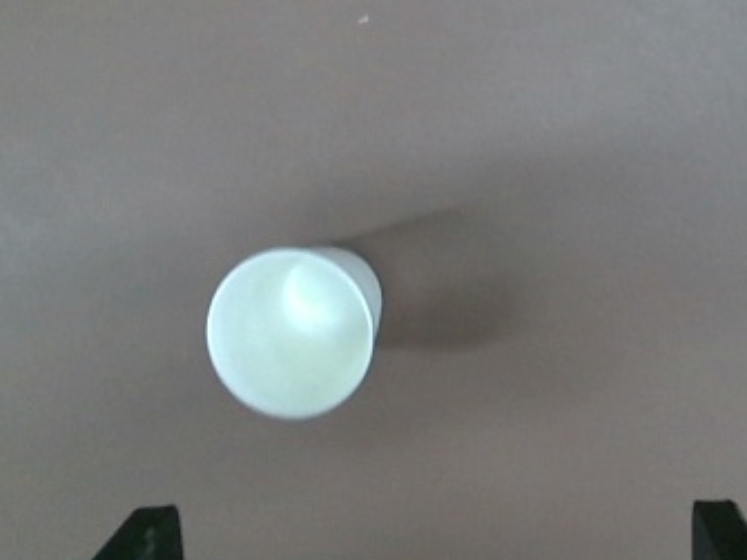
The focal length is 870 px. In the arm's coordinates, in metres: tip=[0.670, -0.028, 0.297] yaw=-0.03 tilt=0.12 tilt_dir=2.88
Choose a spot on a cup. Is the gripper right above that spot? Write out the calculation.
Cup: at (293, 320)
Where the gripper would land: (534, 265)
Error right in the picture ≈ -0.118 m
Error up in the picture ≈ -0.021 m
Picture right, in the arm's axes = (cos(yaw), sin(yaw)) = (cos(-0.03), sin(-0.03)) = (1.000, -0.030)
Picture up, in the arm's axes = (-sin(yaw), cos(yaw)) = (0.030, 1.000)
Move = error right × picture right + error up × picture up = -0.118 × (1.000, -0.030) + (-0.021) × (0.030, 1.000) = (-0.119, -0.017) m
Target = tip + move = (0.670, -0.028) + (-0.119, -0.017) = (0.551, -0.045) m
Distance to move = √((-0.119)² + (-0.017)²) = 0.120 m
Lined up (within 0.02 m)? 0.120 ≥ 0.02, so no
